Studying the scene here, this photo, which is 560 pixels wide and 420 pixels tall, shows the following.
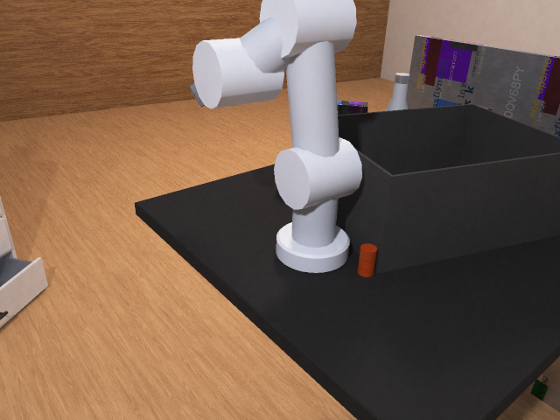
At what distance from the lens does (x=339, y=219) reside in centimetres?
86.5

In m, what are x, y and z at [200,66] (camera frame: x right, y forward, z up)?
(-0.114, 0.682, 0.207)

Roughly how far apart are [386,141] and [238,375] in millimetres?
803

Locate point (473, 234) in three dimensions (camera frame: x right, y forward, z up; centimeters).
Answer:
(32.9, 80.5, -4.2)

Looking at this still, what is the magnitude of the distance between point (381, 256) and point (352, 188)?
0.390 feet

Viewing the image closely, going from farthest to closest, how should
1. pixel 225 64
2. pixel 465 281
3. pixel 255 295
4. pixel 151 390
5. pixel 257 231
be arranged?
pixel 151 390
pixel 257 231
pixel 465 281
pixel 255 295
pixel 225 64

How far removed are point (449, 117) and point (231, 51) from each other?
596 millimetres

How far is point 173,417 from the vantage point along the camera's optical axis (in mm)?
1245

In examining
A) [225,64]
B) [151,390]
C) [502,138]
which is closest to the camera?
[225,64]

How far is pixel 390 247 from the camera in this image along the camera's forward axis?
0.749 metres

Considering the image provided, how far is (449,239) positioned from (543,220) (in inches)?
8.15

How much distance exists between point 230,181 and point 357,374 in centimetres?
59.0

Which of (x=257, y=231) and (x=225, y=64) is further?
(x=257, y=231)

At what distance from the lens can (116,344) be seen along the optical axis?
1474 mm

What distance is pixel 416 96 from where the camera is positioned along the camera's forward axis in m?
1.378

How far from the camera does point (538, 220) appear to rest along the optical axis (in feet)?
2.788

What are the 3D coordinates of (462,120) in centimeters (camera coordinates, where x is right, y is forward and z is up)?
(40.9, 106.5, 20.1)

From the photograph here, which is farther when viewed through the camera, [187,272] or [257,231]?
[187,272]

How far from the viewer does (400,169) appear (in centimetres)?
106.6

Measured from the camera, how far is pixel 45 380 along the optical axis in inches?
52.85

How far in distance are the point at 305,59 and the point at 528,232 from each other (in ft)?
1.702

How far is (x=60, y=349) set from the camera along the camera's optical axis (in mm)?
1448
